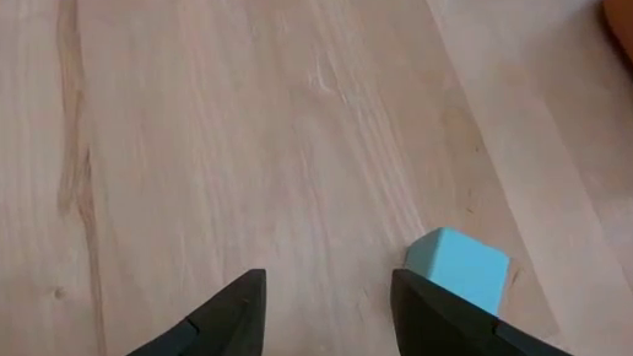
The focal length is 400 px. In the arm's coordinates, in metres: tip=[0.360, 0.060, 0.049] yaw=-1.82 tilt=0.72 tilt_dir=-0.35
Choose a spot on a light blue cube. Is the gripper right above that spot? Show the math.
Light blue cube: at (456, 268)
Going straight down, the gripper lands at: (304, 308)
Offset right in the image: about 0.054 m
Offset up in the image: about 0.013 m
Image right, in the arm's axes = (cos(yaw), sin(yaw)) = (cos(-1.82), sin(-1.82)) = (-0.247, -0.969)
Image up, in the arm's axes = (-sin(yaw), cos(yaw)) = (0.969, -0.247)
Move = offset right * image right + offset up * image up = 0.054 * (-0.247, -0.969) + 0.013 * (0.969, -0.247) = (-0.001, -0.056) m
New position = tip + move = (0.360, 0.060) + (-0.001, -0.056) = (0.359, 0.004) m
Distance to move = sqrt((-0.001)^2 + (-0.056)^2) = 0.056 m
Lined up (within 0.02 m)? 0.056 >= 0.02, so no
